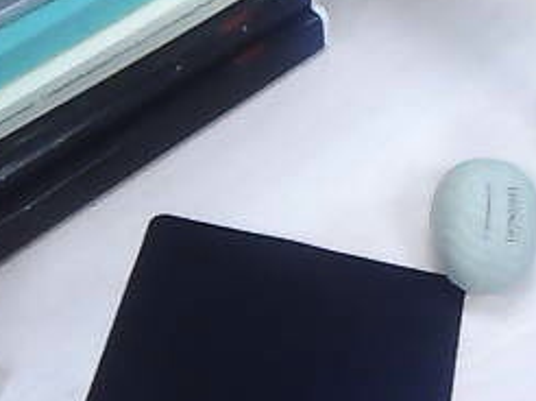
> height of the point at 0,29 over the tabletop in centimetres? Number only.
10
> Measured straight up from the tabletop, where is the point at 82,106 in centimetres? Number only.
5
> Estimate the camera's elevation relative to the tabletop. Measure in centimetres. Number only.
49
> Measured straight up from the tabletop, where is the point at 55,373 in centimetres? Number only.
0
